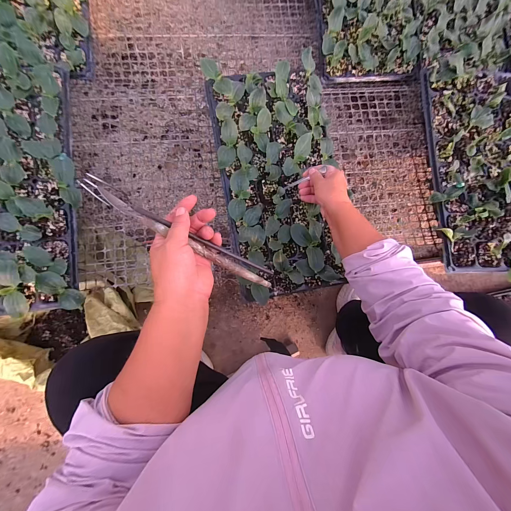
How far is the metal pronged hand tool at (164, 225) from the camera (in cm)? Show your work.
Edges: (79, 180), (270, 283)
Real size across the view: about 26.5 cm
Size in the image = sqrt((270 - 79)^2 + (283 - 180)^2) = 217 px
Focal length: about 240 px
Depth = focal length * real size / size in the image = 240 * 26.5 / 217 = 29.3 cm
